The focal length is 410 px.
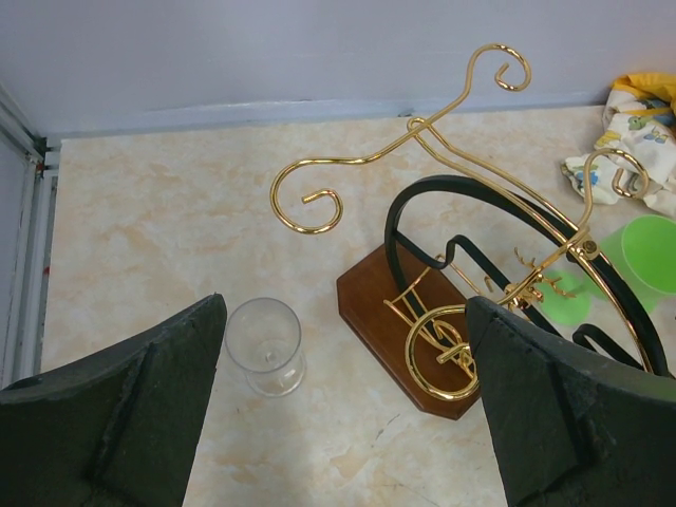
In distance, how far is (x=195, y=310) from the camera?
5.04 inches

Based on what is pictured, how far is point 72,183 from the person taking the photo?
53.9 centimetres

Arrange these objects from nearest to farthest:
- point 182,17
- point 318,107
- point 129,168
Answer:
point 182,17
point 129,168
point 318,107

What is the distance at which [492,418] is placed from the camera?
0.123 metres

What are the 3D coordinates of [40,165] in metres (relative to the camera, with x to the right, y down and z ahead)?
(-0.424, -0.124, 0.571)

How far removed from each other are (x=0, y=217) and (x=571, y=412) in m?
0.655

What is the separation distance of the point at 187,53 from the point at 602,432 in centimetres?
57.7

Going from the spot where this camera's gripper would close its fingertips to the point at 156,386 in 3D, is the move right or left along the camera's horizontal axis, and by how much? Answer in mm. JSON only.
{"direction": "left", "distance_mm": 45}

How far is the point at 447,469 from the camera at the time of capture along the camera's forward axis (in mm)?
460

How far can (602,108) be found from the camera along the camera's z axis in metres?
0.683

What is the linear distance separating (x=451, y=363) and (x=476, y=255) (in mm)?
197

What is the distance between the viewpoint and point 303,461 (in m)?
0.449

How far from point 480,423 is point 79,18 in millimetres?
642

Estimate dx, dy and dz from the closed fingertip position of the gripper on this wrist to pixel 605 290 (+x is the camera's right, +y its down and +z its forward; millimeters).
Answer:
(154, 3, 93)

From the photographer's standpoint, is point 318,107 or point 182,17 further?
point 318,107

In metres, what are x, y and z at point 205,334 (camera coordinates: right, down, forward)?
(-0.044, 0.025, 0.130)

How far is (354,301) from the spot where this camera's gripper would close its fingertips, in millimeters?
360

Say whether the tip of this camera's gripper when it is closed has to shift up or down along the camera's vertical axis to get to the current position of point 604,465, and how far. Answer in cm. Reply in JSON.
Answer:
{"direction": "down", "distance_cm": 1.7}

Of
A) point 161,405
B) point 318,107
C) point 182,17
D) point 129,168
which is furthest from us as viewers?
point 318,107

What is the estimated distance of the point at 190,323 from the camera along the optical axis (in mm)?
118

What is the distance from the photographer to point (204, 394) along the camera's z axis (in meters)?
0.129

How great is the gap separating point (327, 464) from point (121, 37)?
1.778 ft

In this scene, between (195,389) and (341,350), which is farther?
(341,350)

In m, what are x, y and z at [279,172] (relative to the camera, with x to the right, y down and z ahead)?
(-0.090, -0.115, 0.582)

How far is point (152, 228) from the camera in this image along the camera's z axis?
52.8cm

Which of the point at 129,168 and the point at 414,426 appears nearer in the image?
the point at 414,426

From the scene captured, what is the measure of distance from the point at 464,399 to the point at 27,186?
2.090ft
